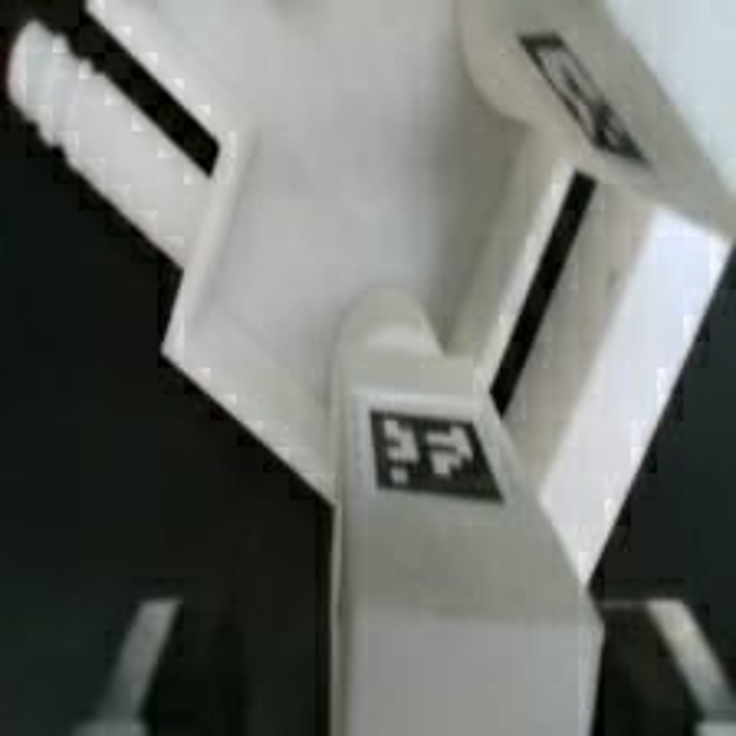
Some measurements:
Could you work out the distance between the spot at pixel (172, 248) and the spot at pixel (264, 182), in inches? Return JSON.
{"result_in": 1}
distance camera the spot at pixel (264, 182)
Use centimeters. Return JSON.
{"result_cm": 14}
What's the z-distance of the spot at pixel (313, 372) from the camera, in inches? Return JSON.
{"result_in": 6}
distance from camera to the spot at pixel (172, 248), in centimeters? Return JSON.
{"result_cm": 13}
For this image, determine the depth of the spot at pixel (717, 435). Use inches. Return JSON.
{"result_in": 7}
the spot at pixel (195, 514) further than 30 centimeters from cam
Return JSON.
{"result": false}
